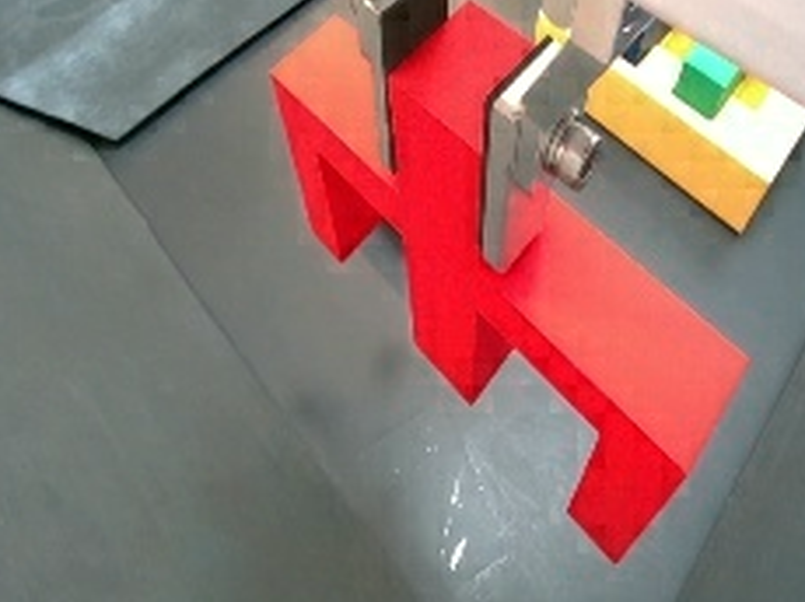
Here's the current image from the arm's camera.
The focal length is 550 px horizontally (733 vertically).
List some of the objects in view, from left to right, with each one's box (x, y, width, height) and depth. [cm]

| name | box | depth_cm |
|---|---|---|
| yellow board | [584, 70, 186, 161] | 45.9 |
| green block | [676, 46, 66, 73] | 43.6 |

